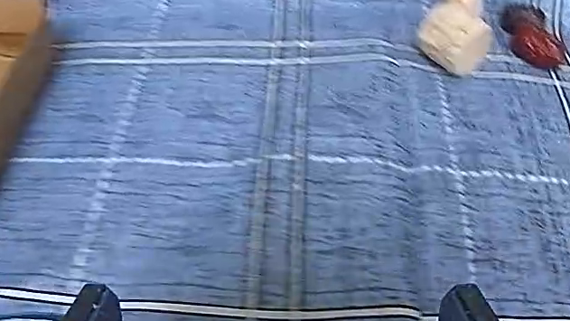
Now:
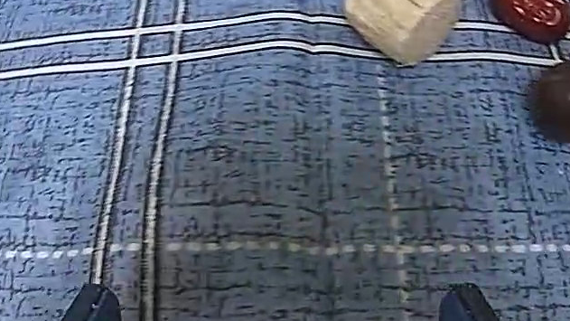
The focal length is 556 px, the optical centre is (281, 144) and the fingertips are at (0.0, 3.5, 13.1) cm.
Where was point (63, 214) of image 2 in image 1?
[232, 142]
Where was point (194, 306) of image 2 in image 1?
[330, 192]
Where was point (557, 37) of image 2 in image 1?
[556, 67]
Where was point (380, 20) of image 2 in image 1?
[442, 41]
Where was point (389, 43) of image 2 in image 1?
[447, 57]
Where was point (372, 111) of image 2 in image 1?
[436, 98]
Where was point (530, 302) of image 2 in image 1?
[543, 209]
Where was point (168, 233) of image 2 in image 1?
[311, 151]
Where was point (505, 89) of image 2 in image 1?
[520, 94]
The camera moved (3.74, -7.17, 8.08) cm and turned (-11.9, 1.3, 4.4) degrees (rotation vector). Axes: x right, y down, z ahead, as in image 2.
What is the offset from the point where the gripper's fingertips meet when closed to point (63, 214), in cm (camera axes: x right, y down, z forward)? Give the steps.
Same point in image 1: (232, 142)
Lens distortion: noticeable, but triangulation still works here
Without the rotation = (232, 142) rotated by (11.9, -1.3, -4.4) degrees = (213, 29)
Shift in y = 29 - 214 = -185 px
Pixels from centre = 29 - 144 = -115 px
Depth = (focal length · move down - pixels from centre · move ahead) / shift = (556 · (-7.17) - (-115) · 8.08) / (-185) = (-3986.52 - (-929.2)) / (-185) = -3057.32 / (-185) = 16.5 cm
Right of the camera ≈ -6.9 cm
Down from the camera ≈ 2.2 cm
Offset = (right, down, depth) - fingertips = (-6.9, 2.2, 16.5) - (0.0, 3.5, 13.1) = (-6.9, -1.3, 3.4) cm
Would closing now pinch that exact spot? no
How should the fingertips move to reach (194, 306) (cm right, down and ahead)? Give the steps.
Same point in image 1: (330, 192)
Lens distortion: small
Without the rotation = (330, 192) rotated by (11.9, -1.3, -4.4) degrees = (317, 73)
Shift in y = 73 - 306 = -233 px
Pixels from centre = 73 - 144 = -71 px
Depth = (focal length · move down - pixels from centre · move ahead) / shift = (556 · (-7.17) - (-71) · 8.08) / (-233) = (-3986.52 - (-573.68)) / (-233) = -3412.84 / (-233) = 14.6 cm
Right of the camera ≈ -2.4 cm
Down from the camera ≈ 4.4 cm
Offset = (right, down, depth) - fingertips = (-2.4, 4.4, 14.6) - (0.0, 3.5, 13.1) = (-2.4, 0.9, 1.5) cm
Would closing now pinch that exact spot? maybe
